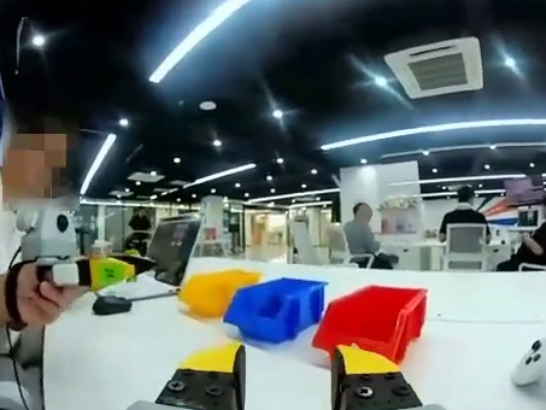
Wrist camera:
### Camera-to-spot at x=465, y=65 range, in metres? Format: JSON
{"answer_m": 1.60}

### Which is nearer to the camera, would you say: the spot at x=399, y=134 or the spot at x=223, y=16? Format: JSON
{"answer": "spot at x=223, y=16"}

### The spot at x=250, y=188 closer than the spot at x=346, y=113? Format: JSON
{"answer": false}

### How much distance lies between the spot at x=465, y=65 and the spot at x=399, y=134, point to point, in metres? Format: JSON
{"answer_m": 2.04}

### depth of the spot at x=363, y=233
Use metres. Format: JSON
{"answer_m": 2.89}

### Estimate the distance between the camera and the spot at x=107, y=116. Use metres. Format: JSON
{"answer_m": 3.12}

